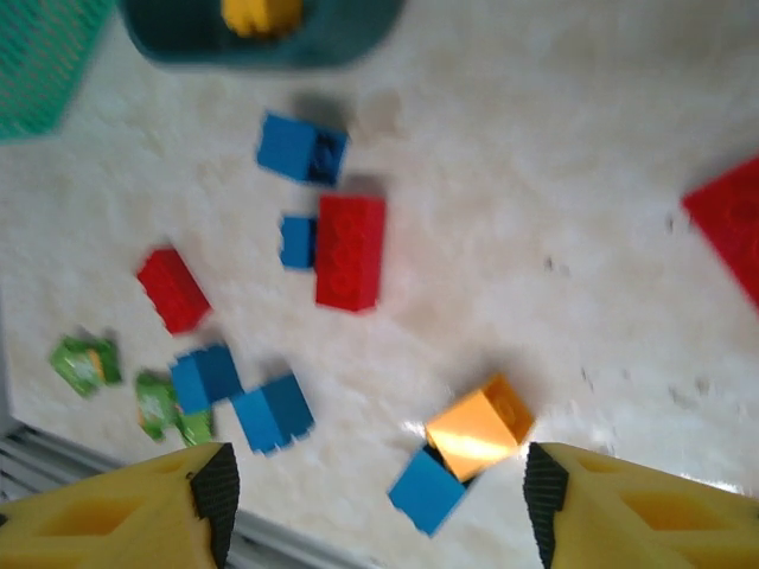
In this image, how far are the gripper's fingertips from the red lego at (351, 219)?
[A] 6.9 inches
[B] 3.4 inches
A
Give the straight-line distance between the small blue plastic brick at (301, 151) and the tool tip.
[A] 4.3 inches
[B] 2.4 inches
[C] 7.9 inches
C
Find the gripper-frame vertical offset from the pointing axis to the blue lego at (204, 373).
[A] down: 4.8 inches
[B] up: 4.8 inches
A
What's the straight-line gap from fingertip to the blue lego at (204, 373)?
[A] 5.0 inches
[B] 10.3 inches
B
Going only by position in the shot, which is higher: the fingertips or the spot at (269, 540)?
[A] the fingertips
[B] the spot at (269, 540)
A
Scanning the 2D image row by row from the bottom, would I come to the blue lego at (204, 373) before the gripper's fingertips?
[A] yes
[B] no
B
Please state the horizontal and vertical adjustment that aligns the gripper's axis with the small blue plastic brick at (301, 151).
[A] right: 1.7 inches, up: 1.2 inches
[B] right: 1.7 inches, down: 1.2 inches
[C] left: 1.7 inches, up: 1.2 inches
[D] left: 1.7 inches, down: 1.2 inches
C
